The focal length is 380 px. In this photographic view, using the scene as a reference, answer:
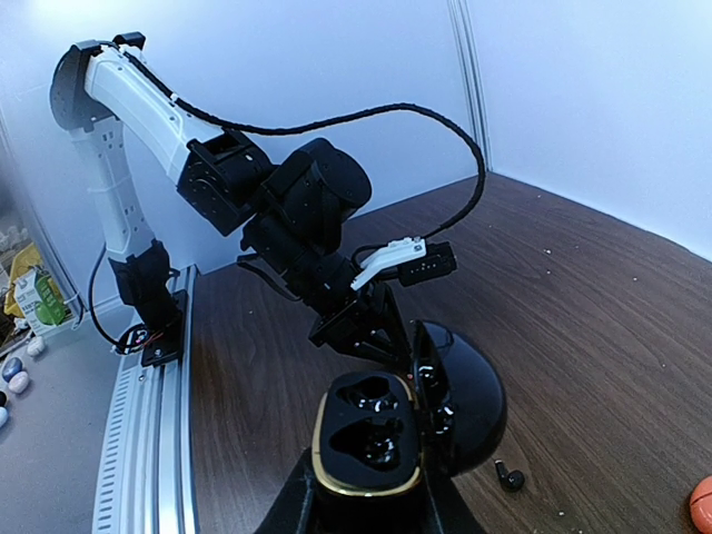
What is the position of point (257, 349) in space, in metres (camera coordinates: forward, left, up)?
(0.466, 0.133, -0.110)

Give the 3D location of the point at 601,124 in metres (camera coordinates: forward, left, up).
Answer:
(0.522, -0.409, 0.240)

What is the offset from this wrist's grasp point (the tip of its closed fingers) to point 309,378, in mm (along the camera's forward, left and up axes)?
(311, 59, -72)

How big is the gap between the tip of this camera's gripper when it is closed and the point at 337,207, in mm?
219

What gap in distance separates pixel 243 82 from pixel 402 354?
1.879ft

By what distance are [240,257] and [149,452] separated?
432 mm

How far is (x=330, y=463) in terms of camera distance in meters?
0.07

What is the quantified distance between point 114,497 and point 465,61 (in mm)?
997

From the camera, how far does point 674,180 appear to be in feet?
1.39

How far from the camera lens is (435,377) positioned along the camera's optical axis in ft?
0.28

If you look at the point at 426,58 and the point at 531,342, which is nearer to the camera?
the point at 531,342

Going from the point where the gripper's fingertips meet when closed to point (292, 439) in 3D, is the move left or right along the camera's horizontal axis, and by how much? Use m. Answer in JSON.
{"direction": "left", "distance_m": 0.068}

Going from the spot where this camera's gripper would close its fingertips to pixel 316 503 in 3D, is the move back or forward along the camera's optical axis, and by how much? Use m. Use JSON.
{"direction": "back", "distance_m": 0.027}

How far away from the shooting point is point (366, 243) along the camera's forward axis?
2.160 feet

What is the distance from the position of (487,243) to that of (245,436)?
438 millimetres

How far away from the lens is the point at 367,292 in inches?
13.18

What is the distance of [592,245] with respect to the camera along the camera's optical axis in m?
0.49

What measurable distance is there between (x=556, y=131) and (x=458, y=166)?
28.5 centimetres

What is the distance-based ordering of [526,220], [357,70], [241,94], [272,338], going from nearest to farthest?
[272,338] → [526,220] → [241,94] → [357,70]

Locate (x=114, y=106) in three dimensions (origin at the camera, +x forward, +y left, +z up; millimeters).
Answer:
(310, 257, 165)

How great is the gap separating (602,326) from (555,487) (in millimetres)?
202

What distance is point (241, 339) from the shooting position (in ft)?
1.61

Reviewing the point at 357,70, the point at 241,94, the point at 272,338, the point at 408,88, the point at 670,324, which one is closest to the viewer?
the point at 670,324

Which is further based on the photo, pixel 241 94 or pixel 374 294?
pixel 241 94

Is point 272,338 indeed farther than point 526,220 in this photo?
No

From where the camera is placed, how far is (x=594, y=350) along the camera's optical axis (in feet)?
1.09

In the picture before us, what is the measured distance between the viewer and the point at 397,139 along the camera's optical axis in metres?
0.80
